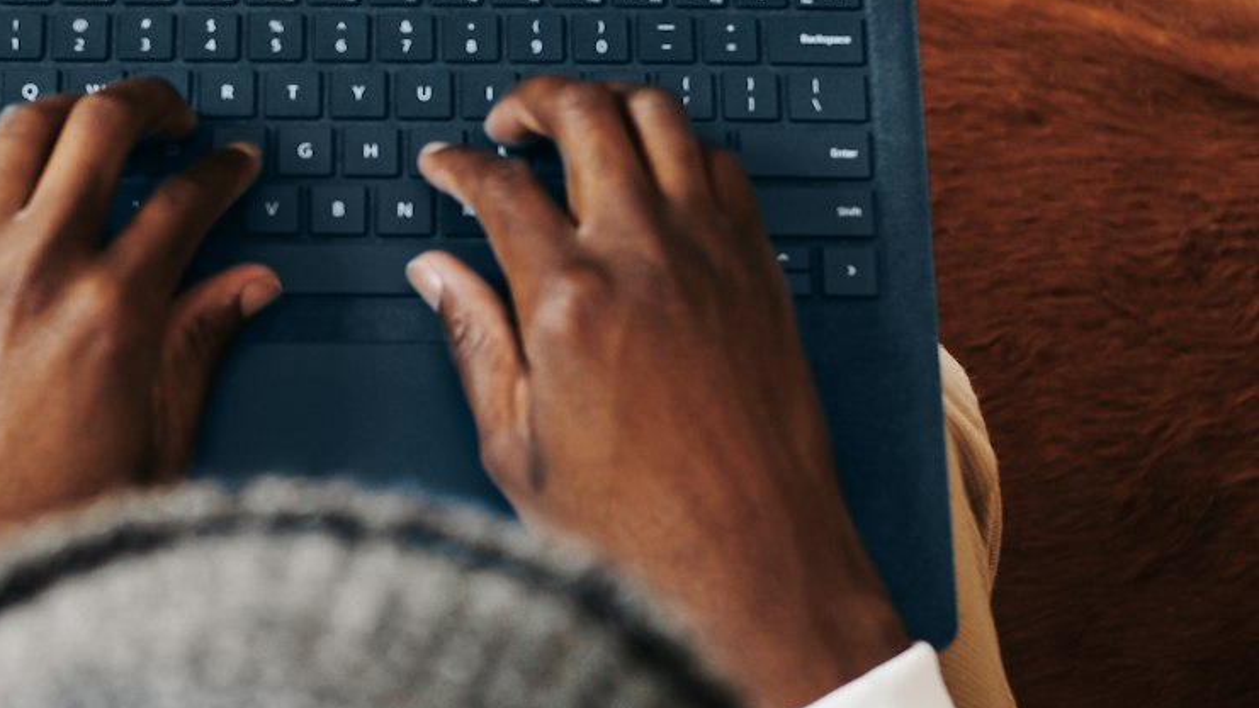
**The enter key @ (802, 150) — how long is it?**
3.8 centimetres

